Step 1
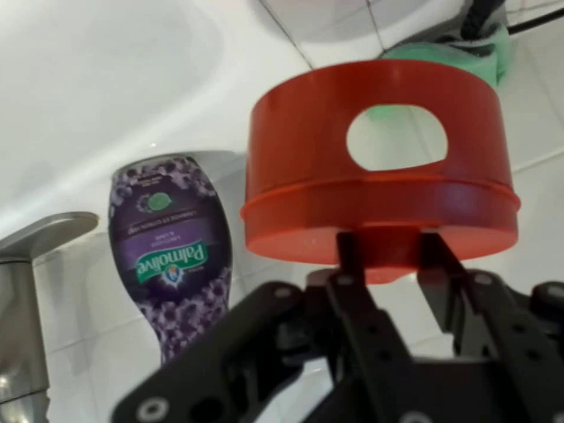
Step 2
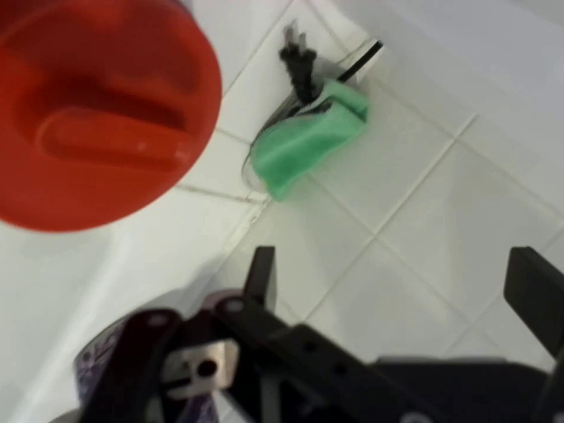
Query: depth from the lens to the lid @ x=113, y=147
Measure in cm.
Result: 21.0
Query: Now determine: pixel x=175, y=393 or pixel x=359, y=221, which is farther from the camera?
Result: pixel x=359, y=221
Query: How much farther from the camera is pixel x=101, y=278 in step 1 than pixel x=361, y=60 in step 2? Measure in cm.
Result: 14.6
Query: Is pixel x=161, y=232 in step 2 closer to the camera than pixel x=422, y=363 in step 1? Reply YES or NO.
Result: NO.
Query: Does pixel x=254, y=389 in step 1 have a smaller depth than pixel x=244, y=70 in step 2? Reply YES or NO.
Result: YES.
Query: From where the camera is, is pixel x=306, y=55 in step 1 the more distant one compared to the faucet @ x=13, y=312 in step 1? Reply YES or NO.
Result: NO.
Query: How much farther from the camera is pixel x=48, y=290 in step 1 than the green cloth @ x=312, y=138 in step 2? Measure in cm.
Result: 18.1
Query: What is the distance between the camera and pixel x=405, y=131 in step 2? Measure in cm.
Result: 38.1
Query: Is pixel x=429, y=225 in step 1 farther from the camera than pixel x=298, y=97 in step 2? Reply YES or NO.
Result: NO.
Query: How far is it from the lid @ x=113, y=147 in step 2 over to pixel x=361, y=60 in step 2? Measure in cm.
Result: 24.2
